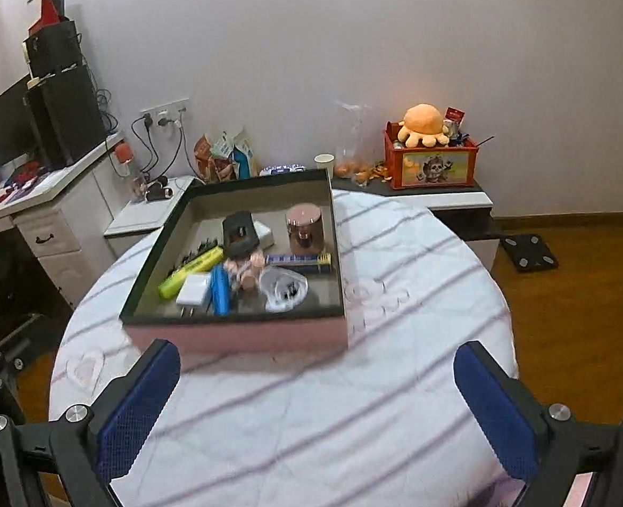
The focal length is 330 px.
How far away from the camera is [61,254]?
1.00 meters

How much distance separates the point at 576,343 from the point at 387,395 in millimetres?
1220

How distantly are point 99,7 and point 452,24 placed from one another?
1.45 meters

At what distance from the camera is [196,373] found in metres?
0.31

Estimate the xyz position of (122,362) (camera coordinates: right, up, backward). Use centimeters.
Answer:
(-21.8, -12.6, -32.0)

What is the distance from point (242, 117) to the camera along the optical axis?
122.8 centimetres

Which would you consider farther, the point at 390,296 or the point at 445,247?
the point at 445,247

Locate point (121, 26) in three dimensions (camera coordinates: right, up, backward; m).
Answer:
(-0.794, 0.938, -0.946)

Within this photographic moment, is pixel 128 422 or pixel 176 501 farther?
pixel 176 501

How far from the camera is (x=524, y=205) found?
1422mm

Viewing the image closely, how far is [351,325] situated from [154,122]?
1.31 meters

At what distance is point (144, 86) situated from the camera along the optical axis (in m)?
1.14

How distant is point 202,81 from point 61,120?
0.59 m

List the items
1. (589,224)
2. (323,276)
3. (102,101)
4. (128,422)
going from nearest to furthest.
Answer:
(128,422) → (323,276) → (102,101) → (589,224)

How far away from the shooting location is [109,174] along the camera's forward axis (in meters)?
1.18

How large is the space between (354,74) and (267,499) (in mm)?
1267

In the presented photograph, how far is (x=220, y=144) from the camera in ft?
3.99

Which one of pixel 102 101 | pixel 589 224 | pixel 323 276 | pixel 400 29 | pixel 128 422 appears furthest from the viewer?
pixel 589 224

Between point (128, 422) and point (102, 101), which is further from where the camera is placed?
point (102, 101)

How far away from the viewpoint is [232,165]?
1.25 metres

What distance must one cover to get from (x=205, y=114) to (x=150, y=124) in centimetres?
26.3

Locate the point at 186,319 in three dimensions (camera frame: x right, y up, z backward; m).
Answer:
(-0.118, -0.063, -0.291)

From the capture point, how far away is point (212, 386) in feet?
0.97
